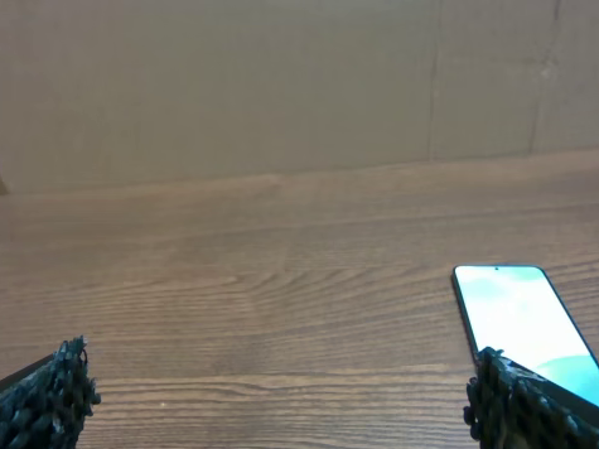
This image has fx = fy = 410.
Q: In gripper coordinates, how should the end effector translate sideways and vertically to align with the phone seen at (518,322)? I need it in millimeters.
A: Right 174 millimeters and down 124 millimeters.
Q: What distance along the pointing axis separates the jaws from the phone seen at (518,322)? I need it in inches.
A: 6.7 inches.
